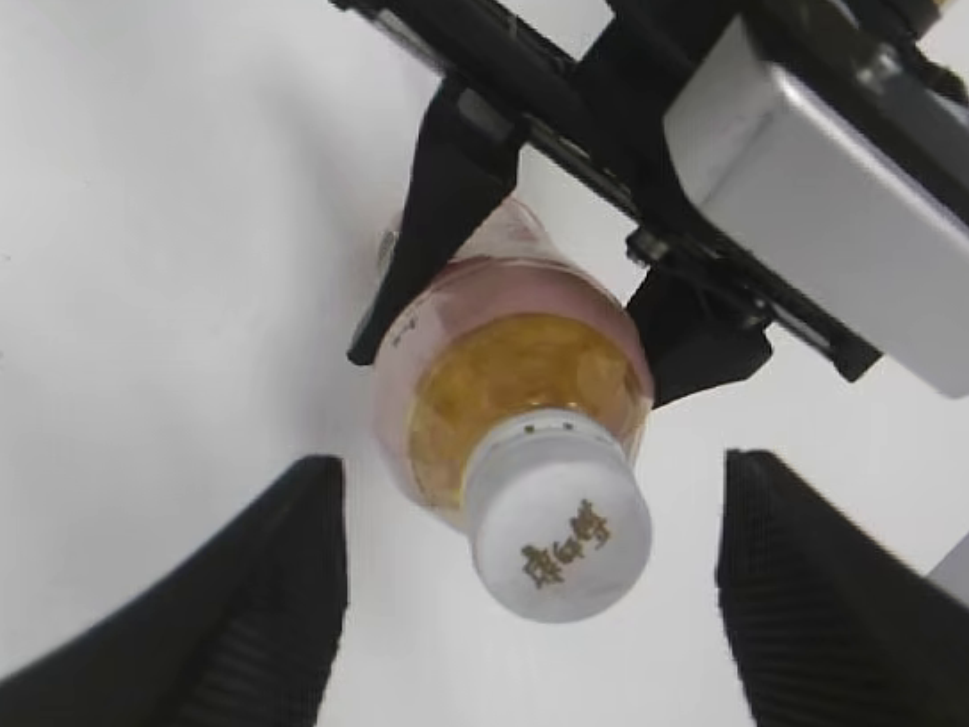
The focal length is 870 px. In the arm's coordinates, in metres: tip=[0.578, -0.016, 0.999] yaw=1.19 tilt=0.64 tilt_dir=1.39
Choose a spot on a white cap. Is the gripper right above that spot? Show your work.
White cap: at (558, 521)
Where the gripper would land: (124, 253)
Gap right in the picture ≈ 0.021 m
Gap up in the picture ≈ -0.017 m
Picture right, in the arm's axes = (cos(yaw), sin(yaw)) = (cos(1.19), sin(1.19)) = (0.372, 0.928)
Picture up, in the arm's axes = (-sin(yaw), cos(yaw)) = (-0.928, 0.372)
Move = gap right · picture right + gap up · picture up = 0.021 · (0.372, 0.928) + (-0.017) · (-0.928, 0.372) = (0.024, 0.013) m
Target = tip + move = (0.578, -0.016) + (0.024, 0.013) = (0.602, -0.003) m
Length of the move = √(0.024² + 0.013²) = 0.027 m
Lined up (within 0.02 m)? 0.027 ≥ 0.02, so no
